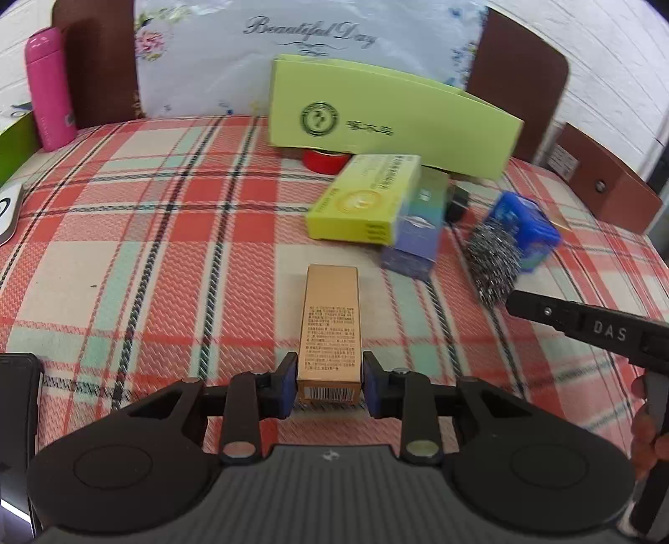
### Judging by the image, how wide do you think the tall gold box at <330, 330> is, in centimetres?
2.9 cm

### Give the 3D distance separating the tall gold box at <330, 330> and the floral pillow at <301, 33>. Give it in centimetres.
38.1 cm

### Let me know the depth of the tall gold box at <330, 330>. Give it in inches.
5.9 in

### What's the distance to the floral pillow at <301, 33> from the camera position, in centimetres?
30.5 cm

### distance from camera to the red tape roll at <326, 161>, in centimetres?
28.8 cm

